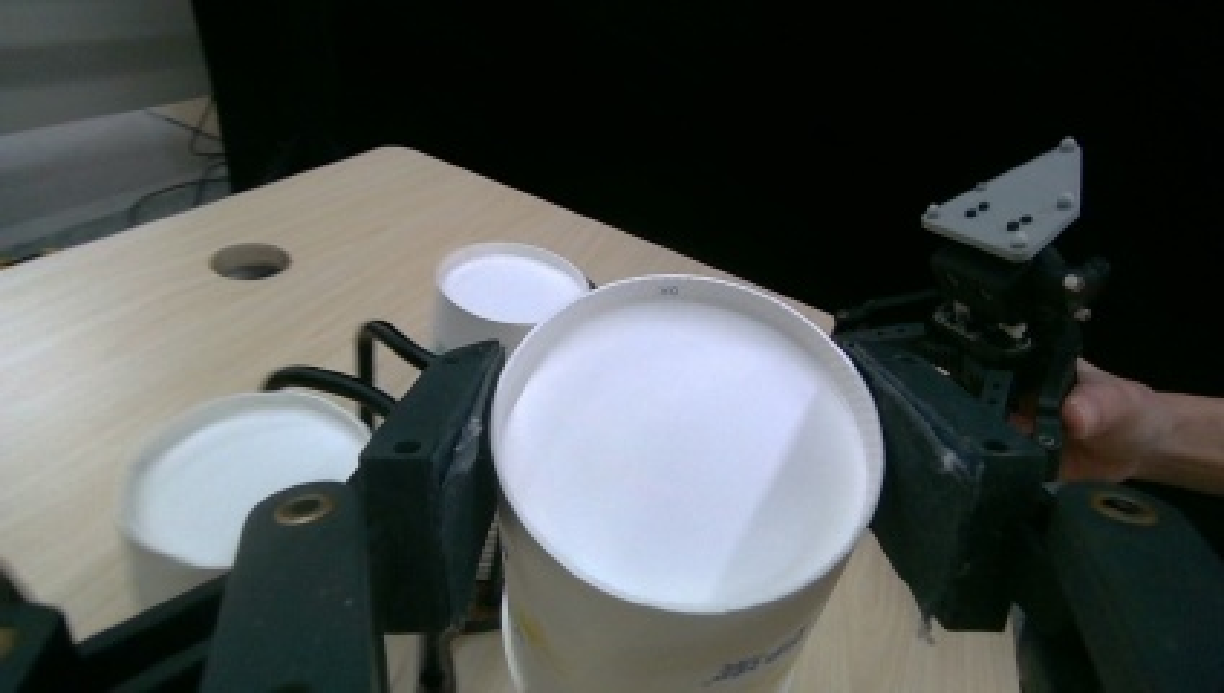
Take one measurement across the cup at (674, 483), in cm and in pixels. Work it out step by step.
Physical size ≈ 4.7 cm
Edges: (500, 483), (881, 483)
Apparent size = 881 - 500 = 381 px
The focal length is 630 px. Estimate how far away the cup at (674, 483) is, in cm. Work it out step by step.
Distance from the camera = focal length · physical size / apparent size = 630 · 4.7 / 381 = 7.8 cm
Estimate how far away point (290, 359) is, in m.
0.365
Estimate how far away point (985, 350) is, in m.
0.284
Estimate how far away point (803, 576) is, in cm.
7.3
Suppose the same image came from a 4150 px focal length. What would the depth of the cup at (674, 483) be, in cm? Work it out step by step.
Distance from the camera = focal length · physical size / apparent size = 4150 · 4.7 / 381 = 51.2 cm
